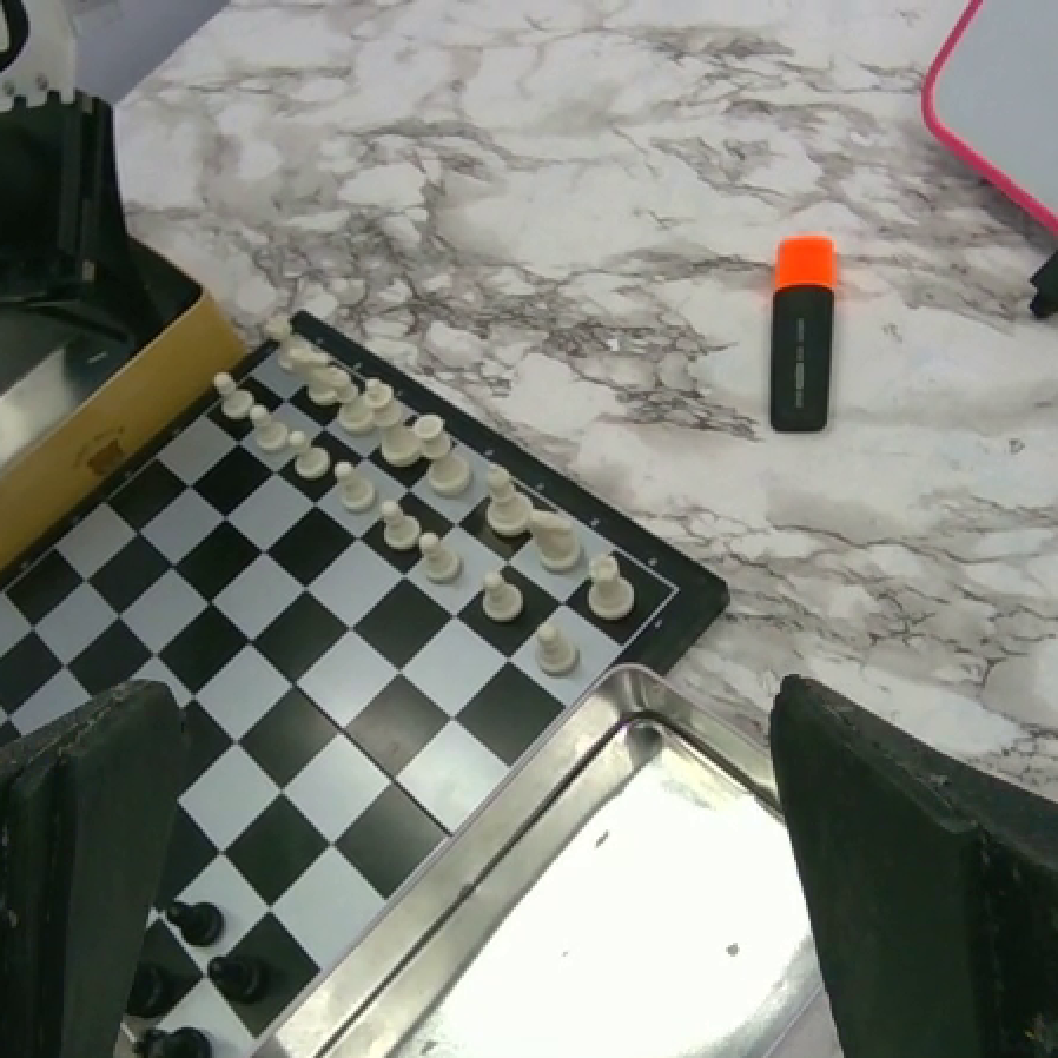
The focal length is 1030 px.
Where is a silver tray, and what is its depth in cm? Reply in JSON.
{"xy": [573, 983], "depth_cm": 34.6}
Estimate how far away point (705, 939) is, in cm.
34.3
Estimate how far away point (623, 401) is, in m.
0.48
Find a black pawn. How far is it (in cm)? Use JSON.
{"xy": [173, 1054], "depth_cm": 34.5}
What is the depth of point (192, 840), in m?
0.39
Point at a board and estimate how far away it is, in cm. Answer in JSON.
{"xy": [213, 583], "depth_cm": 45.4}
